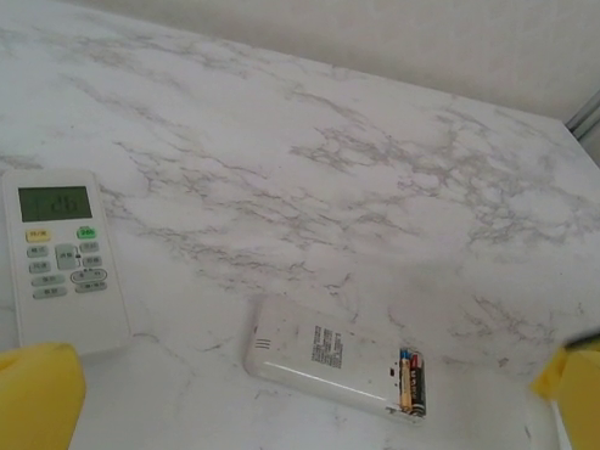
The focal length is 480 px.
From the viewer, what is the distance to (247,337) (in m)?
0.311

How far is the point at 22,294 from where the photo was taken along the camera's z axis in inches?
10.14

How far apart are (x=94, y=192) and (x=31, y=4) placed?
0.240 metres

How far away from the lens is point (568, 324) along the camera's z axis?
0.451 metres

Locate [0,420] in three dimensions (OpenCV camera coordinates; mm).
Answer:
(-46, 30, 74)

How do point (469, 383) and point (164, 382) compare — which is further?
point (469, 383)

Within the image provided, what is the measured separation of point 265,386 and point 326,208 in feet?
0.573

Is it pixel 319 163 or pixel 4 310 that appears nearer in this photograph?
pixel 4 310

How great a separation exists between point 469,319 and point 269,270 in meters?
0.180

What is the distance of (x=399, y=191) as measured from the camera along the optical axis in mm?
478

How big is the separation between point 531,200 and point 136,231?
18.51 inches

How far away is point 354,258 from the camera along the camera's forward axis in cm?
39.4

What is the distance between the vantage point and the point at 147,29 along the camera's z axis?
48.1 centimetres

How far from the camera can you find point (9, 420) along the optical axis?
0.250ft

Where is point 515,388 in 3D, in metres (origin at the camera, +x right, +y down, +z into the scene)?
(0.172, 0.131, 0.373)

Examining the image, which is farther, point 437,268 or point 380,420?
point 437,268

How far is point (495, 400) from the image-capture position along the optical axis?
14.08 inches

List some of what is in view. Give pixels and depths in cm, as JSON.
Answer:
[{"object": "face-up remote", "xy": [62, 256], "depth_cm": 27.8}]
